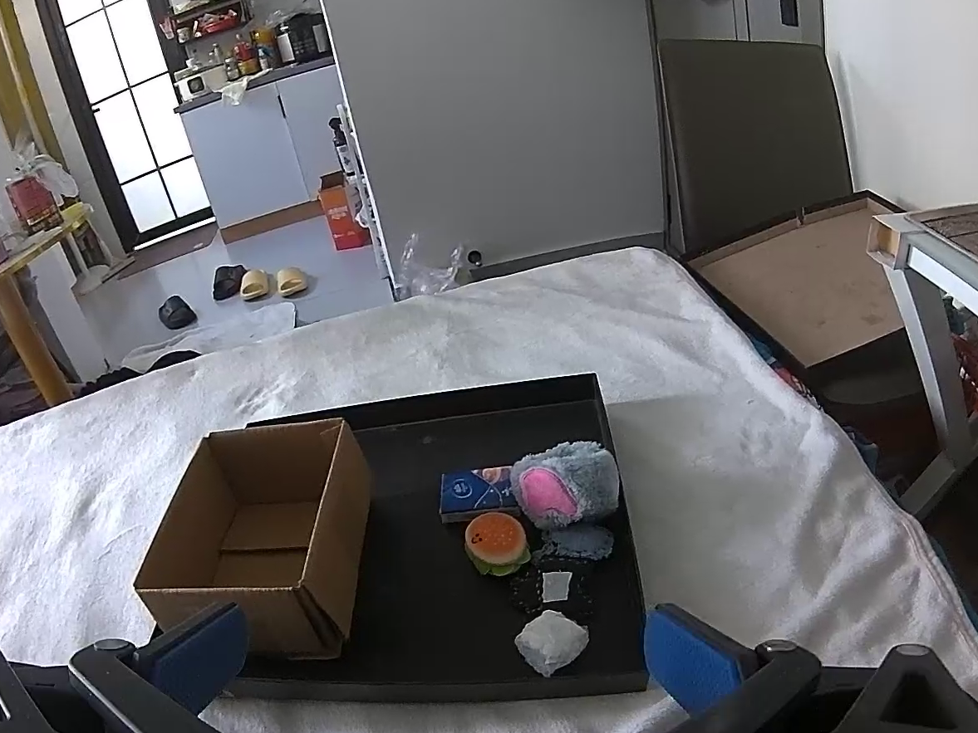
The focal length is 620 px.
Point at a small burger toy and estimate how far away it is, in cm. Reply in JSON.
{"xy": [495, 542], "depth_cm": 46.6}
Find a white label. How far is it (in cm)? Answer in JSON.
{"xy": [550, 588], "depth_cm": 43.6}
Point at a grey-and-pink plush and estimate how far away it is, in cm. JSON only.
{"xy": [566, 486], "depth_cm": 45.1}
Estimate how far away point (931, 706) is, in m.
0.063
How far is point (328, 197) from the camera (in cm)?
205.7
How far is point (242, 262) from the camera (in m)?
2.326
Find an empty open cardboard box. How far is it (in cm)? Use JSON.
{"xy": [261, 533], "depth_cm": 54.6}
